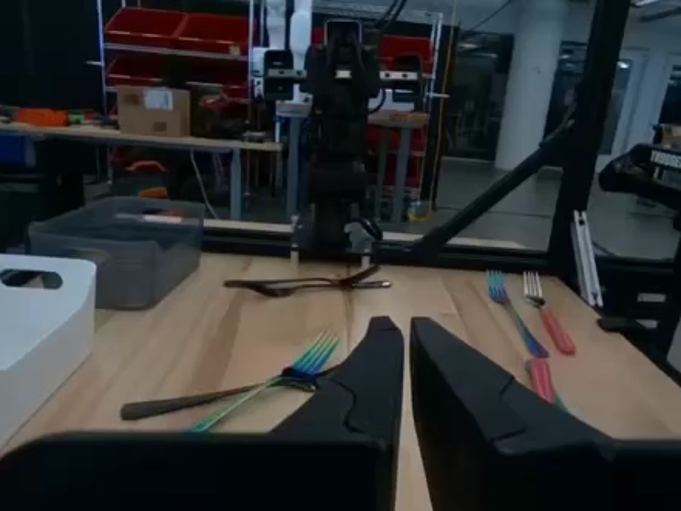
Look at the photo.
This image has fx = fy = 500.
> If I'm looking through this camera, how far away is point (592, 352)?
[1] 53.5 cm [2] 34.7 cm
1
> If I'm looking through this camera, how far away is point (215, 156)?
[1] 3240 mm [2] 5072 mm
1
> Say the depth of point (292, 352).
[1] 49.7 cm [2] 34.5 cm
1
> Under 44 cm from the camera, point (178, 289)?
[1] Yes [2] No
2
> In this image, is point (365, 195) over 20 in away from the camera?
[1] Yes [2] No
1
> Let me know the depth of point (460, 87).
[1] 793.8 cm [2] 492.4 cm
2
